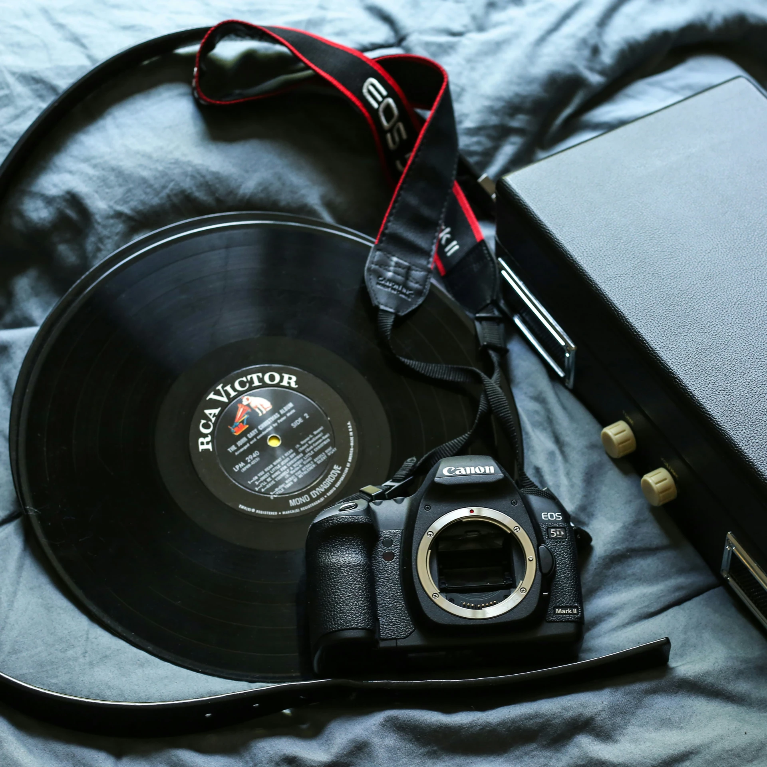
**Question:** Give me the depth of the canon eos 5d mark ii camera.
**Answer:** I'd say 73.5 centimeters.

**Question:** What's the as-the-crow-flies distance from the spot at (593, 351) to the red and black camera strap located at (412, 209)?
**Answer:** Somewhere around 16.1 centimeters.

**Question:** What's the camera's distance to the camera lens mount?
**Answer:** Looks like 74.2 centimeters.

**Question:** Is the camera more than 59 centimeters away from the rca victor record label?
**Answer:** Yes

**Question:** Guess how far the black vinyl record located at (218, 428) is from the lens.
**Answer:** Approximately 80.5 centimeters.

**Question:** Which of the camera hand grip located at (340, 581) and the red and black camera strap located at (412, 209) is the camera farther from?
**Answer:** The red and black camera strap is deeper.

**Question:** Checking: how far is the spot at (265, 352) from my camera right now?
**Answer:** 82.2 centimeters from the camera.

